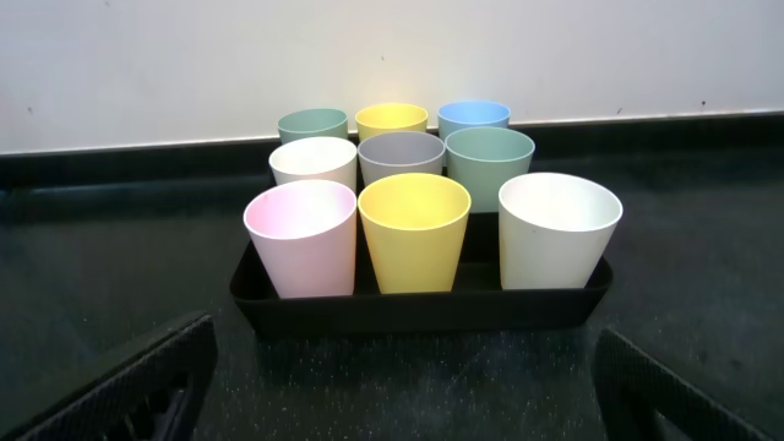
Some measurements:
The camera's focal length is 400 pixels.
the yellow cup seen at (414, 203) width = 6.6 cm
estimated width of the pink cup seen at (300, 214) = 6.9 cm
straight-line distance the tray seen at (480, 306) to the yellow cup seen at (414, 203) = 9.4 cm
